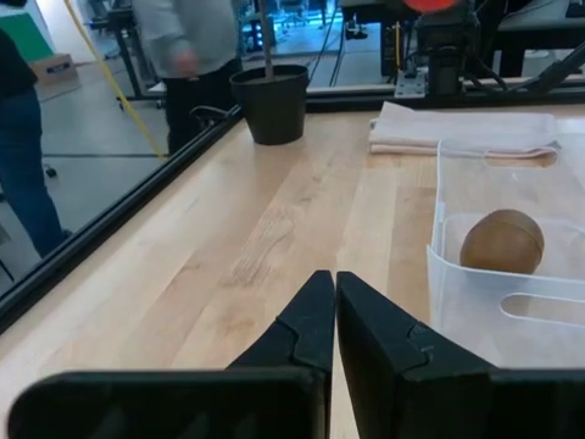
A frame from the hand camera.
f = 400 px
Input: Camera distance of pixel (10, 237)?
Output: 2140 mm
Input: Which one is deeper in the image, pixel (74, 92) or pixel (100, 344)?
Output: pixel (74, 92)
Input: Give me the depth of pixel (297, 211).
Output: 431 mm
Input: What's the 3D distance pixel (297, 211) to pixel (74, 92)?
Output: 5832 mm
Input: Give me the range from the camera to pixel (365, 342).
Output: 76 mm
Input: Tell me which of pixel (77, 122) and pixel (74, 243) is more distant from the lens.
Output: pixel (77, 122)
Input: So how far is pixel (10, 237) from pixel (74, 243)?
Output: 2169 mm
